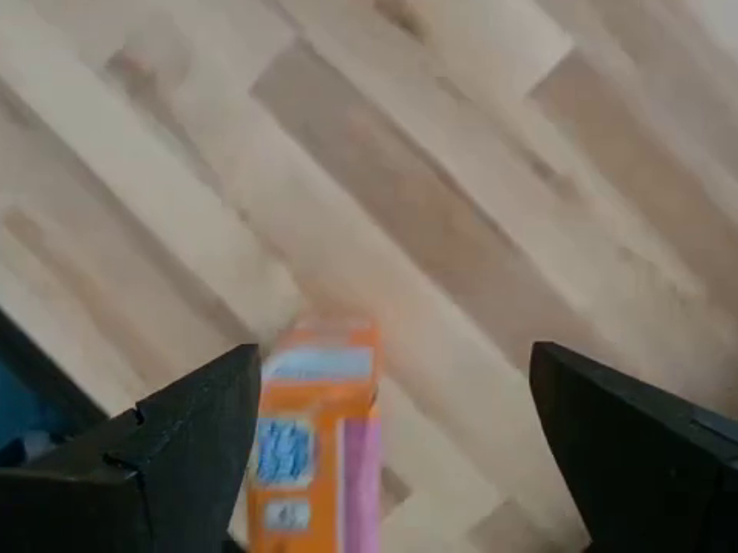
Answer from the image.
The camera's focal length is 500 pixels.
Prompt: Roughly how much farther back than the spot at pixel (374,354) is the spot at pixel (592,278)?
Response: 71 mm

Prompt: Next: the spot at pixel (512,62) or the spot at pixel (563,450), which is closer to the camera?
Response: the spot at pixel (563,450)

Prompt: From the camera, how far is the spot at pixel (395,404)?
Response: 272 mm

Prompt: Checking: how far is the spot at pixel (409,483) from the spot at pixel (374,354)?
Response: 124 mm

Prompt: Please report the distance between the lens and the spot at pixel (409,483).
Response: 277 mm

Prompt: Determine the distance from the spot at pixel (563,450) to the spot at pixel (395,404).
Response: 184 mm

Prompt: From the camera, how far is the spot at pixel (723,125)?
Response: 251 mm

